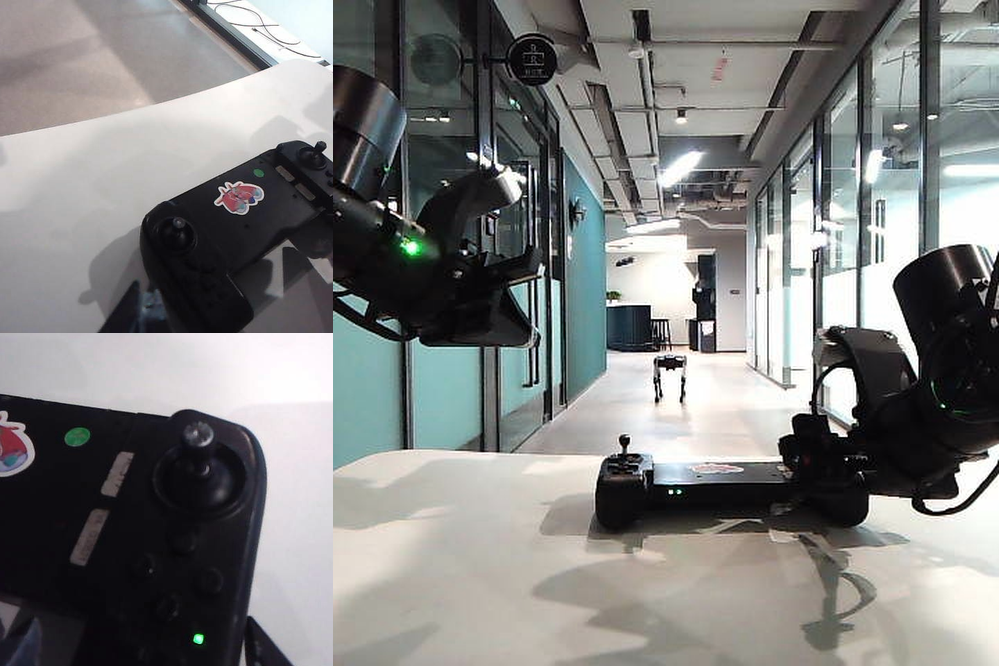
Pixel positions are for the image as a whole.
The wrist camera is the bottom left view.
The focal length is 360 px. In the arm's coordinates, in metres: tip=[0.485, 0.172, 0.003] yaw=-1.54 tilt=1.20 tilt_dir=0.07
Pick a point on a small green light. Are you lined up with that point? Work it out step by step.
Small green light: pixel (197, 638)
Spot straight below the gripper: (140, 620)
Gap right in the picture ≈ 0.016 m
Gap up in the picture ≈ -0.006 m
Picture right, in the arm's axes = (cos(yaw), sin(yaw)) = (cos(-1.54), sin(-1.54)) = (0.031, -1.000)
Picture up, in the arm's axes = (-sin(yaw), cos(yaw)) = (1.000, 0.031)
Move = gap right × picture right + gap up × picture up = 0.016 × (0.031, -1.000) + (-0.006) × (1.000, 0.031) = (-0.006, -0.016) m
Goal = tip + move = (0.485, 0.172) + (-0.006, -0.016) = (0.479, 0.156) m
Length of the move = √((-0.006)² + (-0.016)²) = 0.017 m
Lined up (within 0.02 m)? 0.017 < 0.02, so yes
